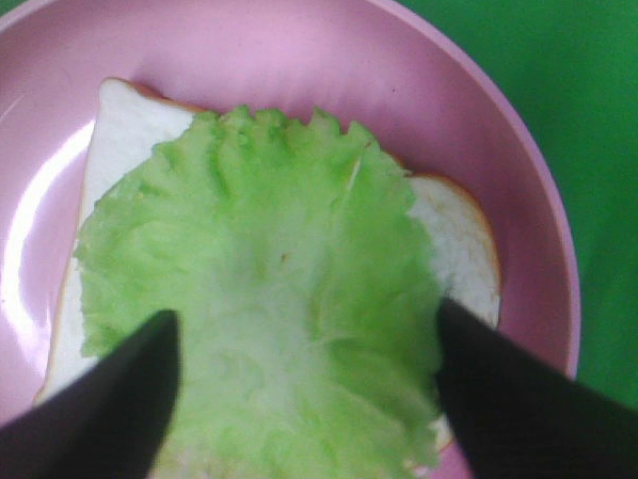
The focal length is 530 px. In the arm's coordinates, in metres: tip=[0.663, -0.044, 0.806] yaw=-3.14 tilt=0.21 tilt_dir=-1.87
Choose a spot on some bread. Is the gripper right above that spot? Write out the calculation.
Bread: at (125, 128)
Where the gripper would land: (287, 294)
Gap right in the image ~ -0.047 m
Gap up in the image ~ 0.047 m
Image right, in the arm's axes = (cos(yaw), sin(yaw)) = (cos(-3.14), sin(-3.14)) = (-1.000, -0.002)
Image up, in the arm's axes = (-sin(yaw), cos(yaw)) = (0.002, -1.000)
Move = gap right * image right + gap up * image up = -0.047 * (-1.000, -0.002) + 0.047 * (0.002, -1.000) = (0.047, -0.047) m
Target = tip + move = (0.663, -0.044) + (0.047, -0.047) = (0.710, -0.091) m
Length of the move = sqrt(0.047**2 + (-0.047)**2) = 0.066 m
Lined up (within 0.02 m)? 0.066 >= 0.02, so no
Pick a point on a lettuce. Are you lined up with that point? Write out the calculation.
Lettuce: at (265, 244)
Where the gripper would land: (287, 294)
Gap right in the image ~ -0.007 m
Gap up in the image ~ 0.015 m
Image right, in the arm's axes = (cos(yaw), sin(yaw)) = (cos(-3.14), sin(-3.14)) = (-1.000, -0.002)
Image up, in the arm's axes = (-sin(yaw), cos(yaw)) = (0.002, -1.000)
Move = gap right * image right + gap up * image up = -0.007 * (-1.000, -0.002) + 0.015 * (0.002, -1.000) = (0.007, -0.015) m
Target = tip + move = (0.663, -0.044) + (0.007, -0.015) = (0.670, -0.059) m
Length of the move = sqrt(0.007**2 + (-0.015)**2) = 0.017 m
Lined up (within 0.02 m)? 0.017 < 0.02, so yes
